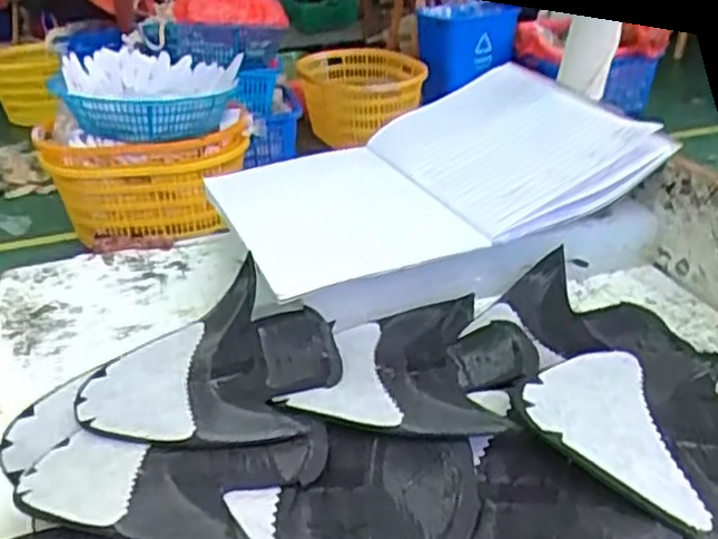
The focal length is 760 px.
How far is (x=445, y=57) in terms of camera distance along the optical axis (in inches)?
88.76

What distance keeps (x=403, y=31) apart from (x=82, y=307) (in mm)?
2108

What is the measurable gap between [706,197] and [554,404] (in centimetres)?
24.6

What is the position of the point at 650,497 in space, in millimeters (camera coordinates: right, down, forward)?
(137, 107, 354)

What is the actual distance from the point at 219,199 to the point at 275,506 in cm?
36.7

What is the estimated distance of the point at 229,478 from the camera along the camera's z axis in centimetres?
40.0

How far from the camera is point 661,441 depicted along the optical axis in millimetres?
400

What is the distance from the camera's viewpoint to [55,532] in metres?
0.381

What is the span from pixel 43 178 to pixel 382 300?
6.869 feet

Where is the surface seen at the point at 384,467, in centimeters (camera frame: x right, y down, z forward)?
(1.4, 10.4, 39.9)

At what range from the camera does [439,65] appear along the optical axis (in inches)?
86.60

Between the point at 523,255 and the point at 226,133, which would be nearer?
the point at 523,255

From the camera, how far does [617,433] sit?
39.9 centimetres

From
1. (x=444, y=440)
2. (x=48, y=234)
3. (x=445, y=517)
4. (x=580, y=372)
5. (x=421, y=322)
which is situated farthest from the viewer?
(x=48, y=234)

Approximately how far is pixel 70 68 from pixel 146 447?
8.312 feet

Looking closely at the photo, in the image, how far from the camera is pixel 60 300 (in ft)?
2.042

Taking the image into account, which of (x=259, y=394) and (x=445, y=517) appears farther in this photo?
(x=259, y=394)

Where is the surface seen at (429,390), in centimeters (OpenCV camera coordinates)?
(4.2, 7.2, 45.1)

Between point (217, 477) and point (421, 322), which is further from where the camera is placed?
point (421, 322)

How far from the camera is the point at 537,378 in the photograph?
44.1 cm

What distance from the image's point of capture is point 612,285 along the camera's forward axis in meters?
0.600

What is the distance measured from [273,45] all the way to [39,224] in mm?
927

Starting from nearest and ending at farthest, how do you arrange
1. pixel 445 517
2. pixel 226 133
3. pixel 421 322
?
pixel 445 517, pixel 421 322, pixel 226 133
